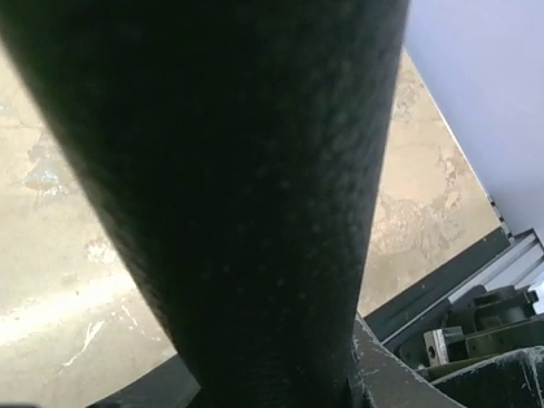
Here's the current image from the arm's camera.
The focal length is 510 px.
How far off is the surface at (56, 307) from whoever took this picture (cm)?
44.3 centimeters.
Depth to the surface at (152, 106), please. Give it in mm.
46 millimeters.
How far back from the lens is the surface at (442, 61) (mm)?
851 millimeters.
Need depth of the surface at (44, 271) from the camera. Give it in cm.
45.1 centimeters.
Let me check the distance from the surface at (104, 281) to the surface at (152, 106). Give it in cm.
45.3 centimeters.
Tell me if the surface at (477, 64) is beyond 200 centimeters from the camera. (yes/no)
No.
